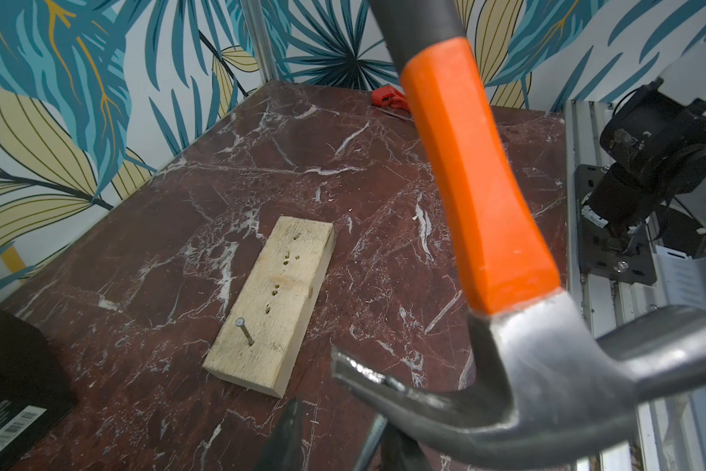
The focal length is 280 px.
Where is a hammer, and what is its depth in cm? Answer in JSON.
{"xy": [545, 408], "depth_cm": 7.0}
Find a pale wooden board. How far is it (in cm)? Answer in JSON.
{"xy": [274, 309], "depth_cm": 31.1}
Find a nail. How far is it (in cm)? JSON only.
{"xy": [241, 321], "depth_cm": 25.4}
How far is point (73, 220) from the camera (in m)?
0.490
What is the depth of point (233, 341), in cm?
29.2
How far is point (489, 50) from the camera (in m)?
0.566
